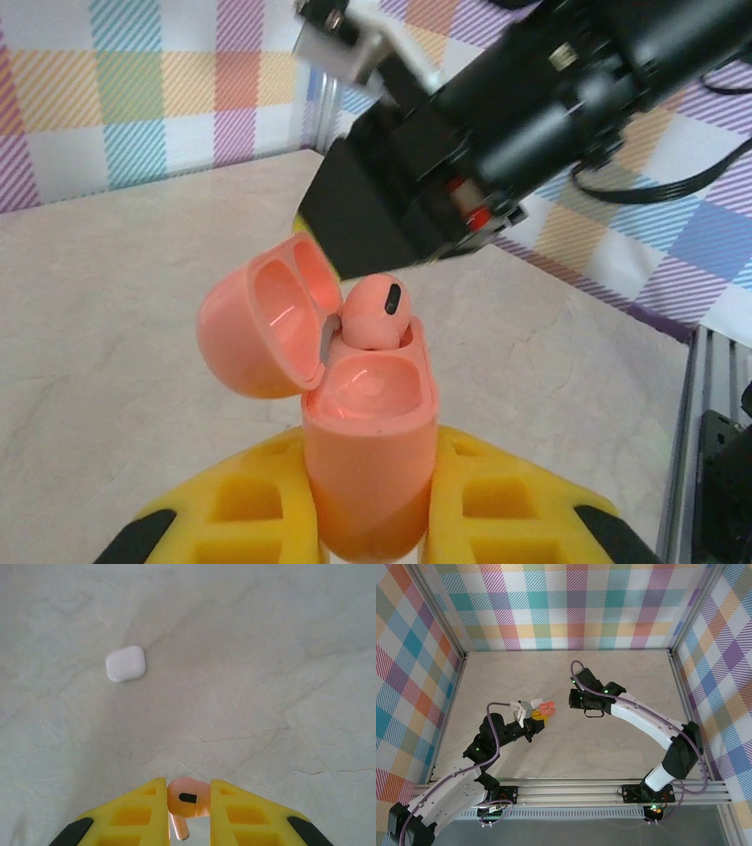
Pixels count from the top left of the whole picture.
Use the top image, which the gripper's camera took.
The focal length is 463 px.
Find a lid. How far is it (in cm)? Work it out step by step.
Pixel: (252, 335)
Edges: (240, 267), (310, 389)
Apparent size = √((310 − 240)² + (389 − 267)²) = 141 px
Physical size ≈ 2.0 cm
Depth = focal length × physical size / apparent size = 463 × 2.0 / 141 = 6.6 cm
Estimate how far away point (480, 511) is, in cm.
6.8
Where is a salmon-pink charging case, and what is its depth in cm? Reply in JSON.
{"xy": [366, 424], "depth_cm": 6.3}
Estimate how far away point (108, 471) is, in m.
0.313
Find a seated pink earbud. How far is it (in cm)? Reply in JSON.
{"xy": [379, 312], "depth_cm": 9.1}
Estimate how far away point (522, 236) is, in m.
0.786
